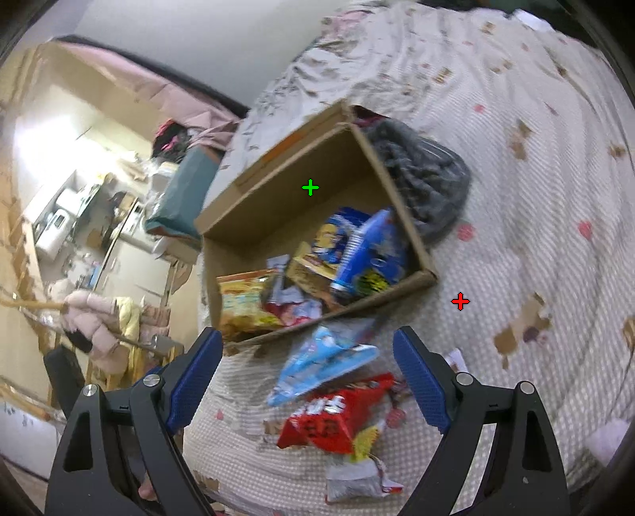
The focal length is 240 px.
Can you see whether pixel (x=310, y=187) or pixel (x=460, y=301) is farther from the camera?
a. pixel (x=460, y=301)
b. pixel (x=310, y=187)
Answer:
b.
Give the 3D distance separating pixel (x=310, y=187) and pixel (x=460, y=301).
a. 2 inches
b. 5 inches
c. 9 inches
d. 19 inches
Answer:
c.
